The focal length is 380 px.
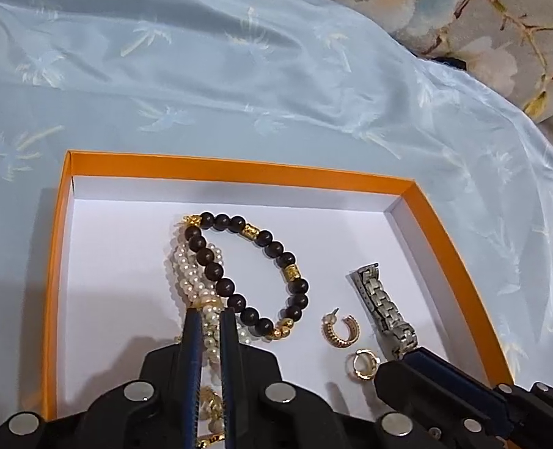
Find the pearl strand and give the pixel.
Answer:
(187, 280)

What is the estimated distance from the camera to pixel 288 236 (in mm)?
203

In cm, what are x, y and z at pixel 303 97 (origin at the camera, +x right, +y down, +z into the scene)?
(2.4, -10.2, 29.3)

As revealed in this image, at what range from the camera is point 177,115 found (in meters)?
0.242

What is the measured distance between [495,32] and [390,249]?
39.8cm

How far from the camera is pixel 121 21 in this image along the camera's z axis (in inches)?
10.08

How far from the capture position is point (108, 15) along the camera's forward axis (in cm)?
25.2

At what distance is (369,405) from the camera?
0.514ft

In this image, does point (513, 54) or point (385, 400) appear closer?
point (385, 400)

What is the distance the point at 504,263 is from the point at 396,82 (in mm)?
187

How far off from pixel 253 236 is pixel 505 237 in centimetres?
24.5

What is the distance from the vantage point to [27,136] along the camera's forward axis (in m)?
0.180

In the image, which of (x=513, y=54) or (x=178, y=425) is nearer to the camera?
(x=178, y=425)

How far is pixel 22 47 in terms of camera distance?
0.710 feet

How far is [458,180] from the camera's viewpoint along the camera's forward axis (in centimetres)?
30.3

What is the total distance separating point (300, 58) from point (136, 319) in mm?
244

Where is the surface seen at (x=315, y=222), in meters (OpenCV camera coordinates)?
(0.023, -0.001, 0.218)

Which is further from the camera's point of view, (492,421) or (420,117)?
(420,117)
